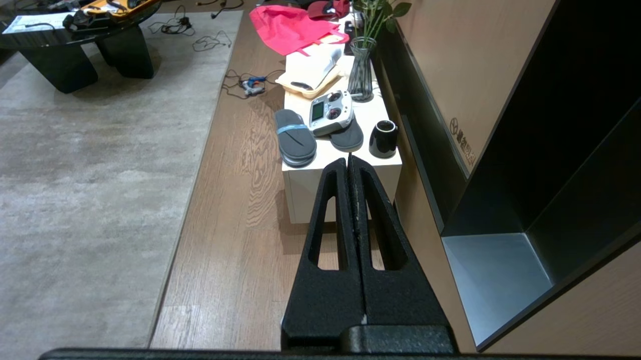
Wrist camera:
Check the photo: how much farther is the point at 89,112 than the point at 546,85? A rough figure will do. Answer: Approximately 1.3 meters.
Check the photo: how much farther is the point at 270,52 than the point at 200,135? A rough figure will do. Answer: Approximately 0.6 meters.
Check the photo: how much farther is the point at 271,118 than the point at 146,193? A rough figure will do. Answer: Approximately 0.3 meters.
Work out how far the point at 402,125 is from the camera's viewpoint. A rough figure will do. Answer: Approximately 1.2 meters.
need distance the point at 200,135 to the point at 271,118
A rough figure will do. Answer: Approximately 0.4 meters.
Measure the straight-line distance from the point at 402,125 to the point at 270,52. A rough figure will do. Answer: Approximately 1.5 meters.
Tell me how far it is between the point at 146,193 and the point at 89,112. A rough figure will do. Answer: Approximately 0.8 meters.
